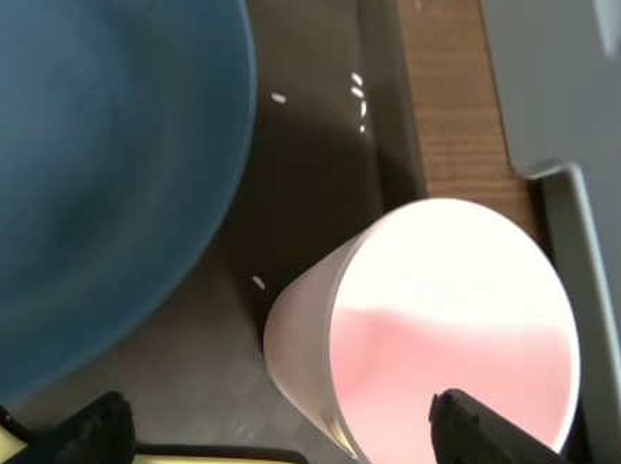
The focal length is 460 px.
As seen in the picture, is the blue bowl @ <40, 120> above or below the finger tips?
The blue bowl @ <40, 120> appears above the finger tips in the picture.
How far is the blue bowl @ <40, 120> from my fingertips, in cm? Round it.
Looks like 14 cm.
